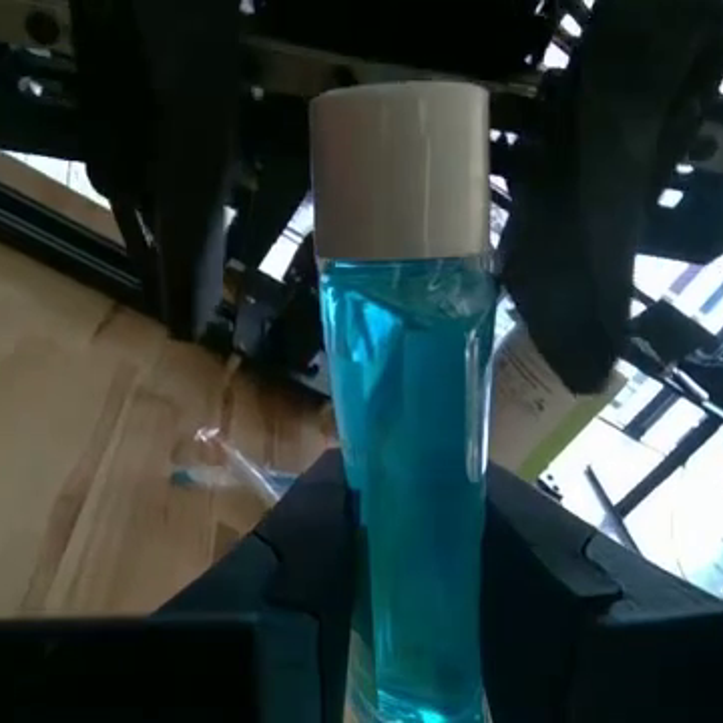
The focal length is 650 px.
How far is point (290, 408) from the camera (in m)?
0.633
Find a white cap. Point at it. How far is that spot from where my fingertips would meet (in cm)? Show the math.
Where the fingertips would meet: at (412, 471), depth ~ 10.9 cm
White cap: at (400, 163), depth ~ 8.0 cm
Ahead = object depth - fingertip depth = 8.0 - 10.9 = -2.9 cm
Right of the fingertips ~ -0.4 cm
Down from the fingertips ~ -4.3 cm
Distance = sqrt(ahead**2 + right**2 + down**2) = sqrt((-2.9)**2 + (-0.4)**2 + (-4.3)**2) = 5.2 cm
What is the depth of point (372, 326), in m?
0.085
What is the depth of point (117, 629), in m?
0.035
